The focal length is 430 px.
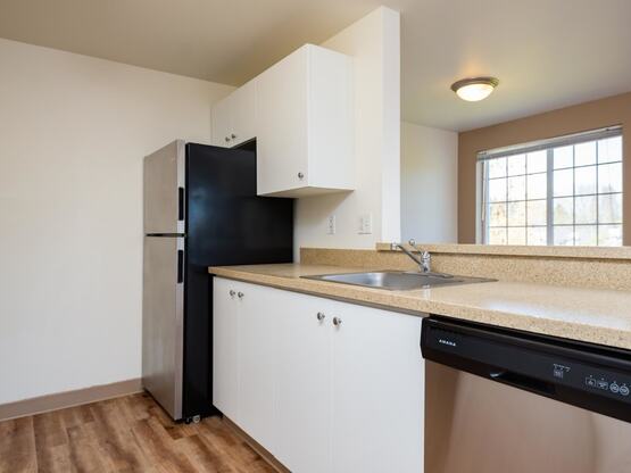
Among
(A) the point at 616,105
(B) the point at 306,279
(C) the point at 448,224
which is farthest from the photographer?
(C) the point at 448,224

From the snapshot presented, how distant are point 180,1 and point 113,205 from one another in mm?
1343

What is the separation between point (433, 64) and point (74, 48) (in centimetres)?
227

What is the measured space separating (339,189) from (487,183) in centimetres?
298

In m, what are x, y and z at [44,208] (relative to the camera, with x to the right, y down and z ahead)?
(-1.60, -0.17, 2.65)

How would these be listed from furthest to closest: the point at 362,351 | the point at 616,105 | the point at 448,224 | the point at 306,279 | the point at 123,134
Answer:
the point at 448,224
the point at 616,105
the point at 123,134
the point at 306,279
the point at 362,351

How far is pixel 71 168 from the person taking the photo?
2.73m

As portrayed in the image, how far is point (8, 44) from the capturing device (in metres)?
2.58

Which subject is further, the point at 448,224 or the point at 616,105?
the point at 448,224

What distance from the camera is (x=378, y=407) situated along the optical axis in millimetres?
1299

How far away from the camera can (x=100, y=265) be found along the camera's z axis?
9.22ft

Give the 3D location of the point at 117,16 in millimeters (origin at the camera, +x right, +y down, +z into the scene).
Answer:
(-1023, -1141, 2298)

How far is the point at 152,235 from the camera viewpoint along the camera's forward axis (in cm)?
269

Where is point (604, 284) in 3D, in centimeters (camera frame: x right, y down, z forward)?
(91, 15, 133)

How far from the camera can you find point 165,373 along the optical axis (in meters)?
2.46

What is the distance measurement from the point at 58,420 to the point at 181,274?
1101 millimetres

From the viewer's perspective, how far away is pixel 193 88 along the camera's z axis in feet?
10.3

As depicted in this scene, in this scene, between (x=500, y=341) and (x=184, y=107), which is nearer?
(x=500, y=341)

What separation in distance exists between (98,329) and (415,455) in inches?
91.0

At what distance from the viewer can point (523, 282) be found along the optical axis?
152 centimetres

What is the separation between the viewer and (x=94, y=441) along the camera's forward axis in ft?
7.23

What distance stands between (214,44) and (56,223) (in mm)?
1429

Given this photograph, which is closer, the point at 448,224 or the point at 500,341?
the point at 500,341
